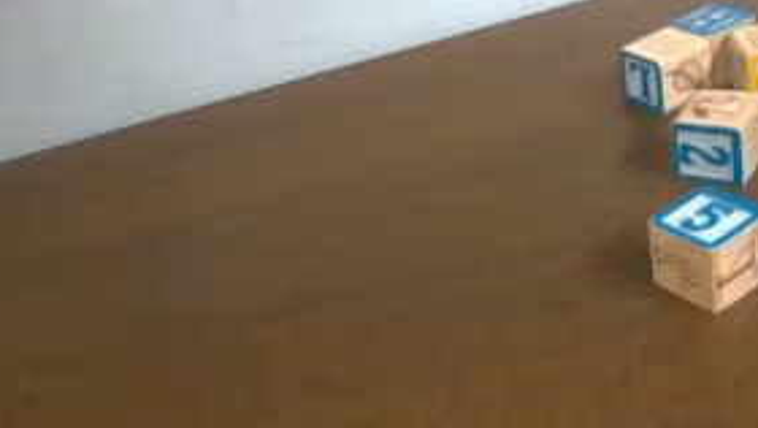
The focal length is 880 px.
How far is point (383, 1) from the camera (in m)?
0.606
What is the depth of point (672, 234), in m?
0.326
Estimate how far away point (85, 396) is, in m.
0.399
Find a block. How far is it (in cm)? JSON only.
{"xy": [710, 228], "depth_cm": 32.0}
